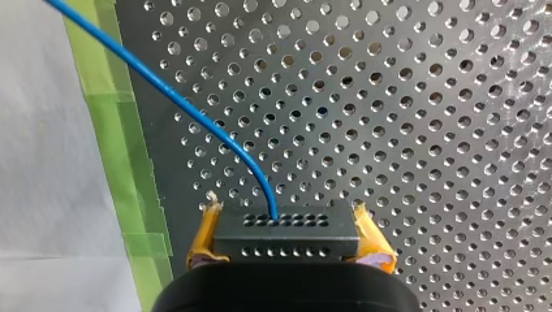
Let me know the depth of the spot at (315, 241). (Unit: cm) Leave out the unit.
10.9
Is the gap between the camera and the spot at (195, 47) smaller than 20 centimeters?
No
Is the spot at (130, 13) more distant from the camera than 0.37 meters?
No
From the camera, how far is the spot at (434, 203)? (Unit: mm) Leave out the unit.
315
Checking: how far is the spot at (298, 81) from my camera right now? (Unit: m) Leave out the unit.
0.284
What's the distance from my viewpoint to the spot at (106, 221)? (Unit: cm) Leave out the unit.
35.6
